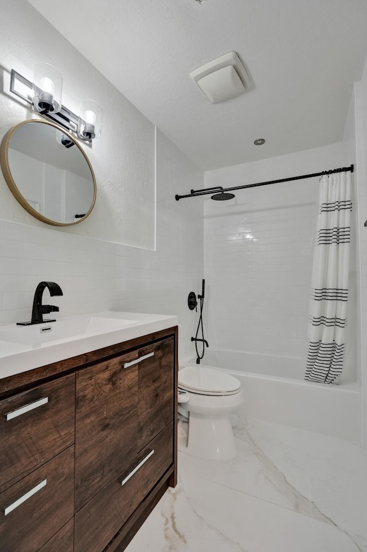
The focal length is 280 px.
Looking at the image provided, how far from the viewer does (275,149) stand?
9.17 feet

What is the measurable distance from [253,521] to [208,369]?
3.21 feet

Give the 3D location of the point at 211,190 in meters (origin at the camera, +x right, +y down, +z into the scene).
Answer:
(0.27, -0.80, 2.59)

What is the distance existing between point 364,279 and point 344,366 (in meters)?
0.93

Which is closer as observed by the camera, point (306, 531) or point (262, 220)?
point (306, 531)

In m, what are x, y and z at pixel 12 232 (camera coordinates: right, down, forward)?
(-0.75, -0.19, 1.21)

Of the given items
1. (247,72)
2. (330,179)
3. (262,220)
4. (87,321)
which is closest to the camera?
(87,321)

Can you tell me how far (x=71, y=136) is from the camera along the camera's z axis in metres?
1.51

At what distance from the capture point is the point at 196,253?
10.1ft

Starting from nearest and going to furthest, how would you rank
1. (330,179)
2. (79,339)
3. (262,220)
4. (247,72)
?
(79,339) → (247,72) → (330,179) → (262,220)

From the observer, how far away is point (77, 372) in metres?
0.89

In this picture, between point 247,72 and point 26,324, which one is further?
point 247,72

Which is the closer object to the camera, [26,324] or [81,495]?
[81,495]

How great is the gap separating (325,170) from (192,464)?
2.80 metres

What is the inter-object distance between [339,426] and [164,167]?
8.17 feet

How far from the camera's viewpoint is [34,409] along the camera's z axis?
0.76 m

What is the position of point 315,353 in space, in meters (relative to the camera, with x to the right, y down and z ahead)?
(1.06, 0.62, 2.22)

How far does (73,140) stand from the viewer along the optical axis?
152cm

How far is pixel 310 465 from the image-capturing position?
171 cm

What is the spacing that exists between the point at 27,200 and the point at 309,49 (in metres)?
1.80

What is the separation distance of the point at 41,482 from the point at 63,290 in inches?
34.6

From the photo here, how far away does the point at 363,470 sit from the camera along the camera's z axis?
65.6 inches

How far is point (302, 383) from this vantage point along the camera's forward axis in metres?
2.14
